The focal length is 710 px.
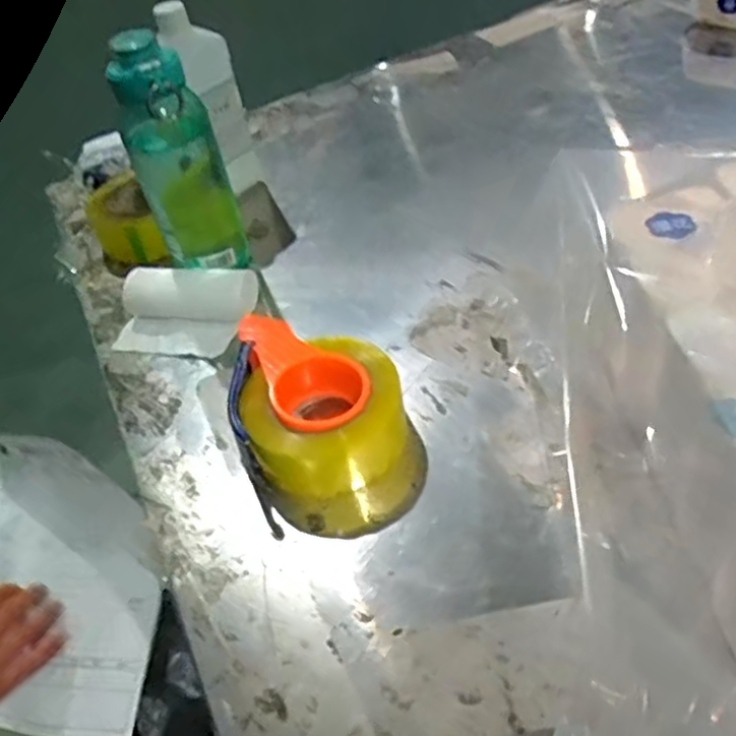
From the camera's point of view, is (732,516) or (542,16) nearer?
(732,516)

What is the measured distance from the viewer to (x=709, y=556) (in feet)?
1.491

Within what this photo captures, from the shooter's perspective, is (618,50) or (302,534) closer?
(302,534)

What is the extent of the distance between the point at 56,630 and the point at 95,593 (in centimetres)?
4.7

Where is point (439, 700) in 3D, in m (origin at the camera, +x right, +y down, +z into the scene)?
(0.044, 0.203, 0.430)

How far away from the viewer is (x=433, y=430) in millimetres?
579

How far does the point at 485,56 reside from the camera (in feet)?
3.570

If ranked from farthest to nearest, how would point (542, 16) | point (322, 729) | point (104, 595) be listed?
1. point (542, 16)
2. point (104, 595)
3. point (322, 729)

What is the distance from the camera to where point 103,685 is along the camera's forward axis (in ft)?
2.140

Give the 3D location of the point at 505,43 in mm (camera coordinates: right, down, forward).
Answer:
(230, -541, 1177)

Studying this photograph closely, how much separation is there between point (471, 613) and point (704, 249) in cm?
29.4

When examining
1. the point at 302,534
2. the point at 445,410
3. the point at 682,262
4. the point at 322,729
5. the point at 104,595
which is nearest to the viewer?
the point at 322,729

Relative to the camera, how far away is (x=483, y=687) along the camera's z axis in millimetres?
432

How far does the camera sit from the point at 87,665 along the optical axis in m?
0.662

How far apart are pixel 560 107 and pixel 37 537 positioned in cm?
83.0

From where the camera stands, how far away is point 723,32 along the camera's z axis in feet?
3.481

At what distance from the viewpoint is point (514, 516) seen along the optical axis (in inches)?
20.05

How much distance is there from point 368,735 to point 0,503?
1.676ft

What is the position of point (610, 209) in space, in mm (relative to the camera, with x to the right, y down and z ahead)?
(180, -117, 523)

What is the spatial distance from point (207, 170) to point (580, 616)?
53.0 cm

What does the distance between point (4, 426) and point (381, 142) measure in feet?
3.963

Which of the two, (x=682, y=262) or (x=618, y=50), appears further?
(x=618, y=50)

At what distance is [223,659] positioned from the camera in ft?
1.529
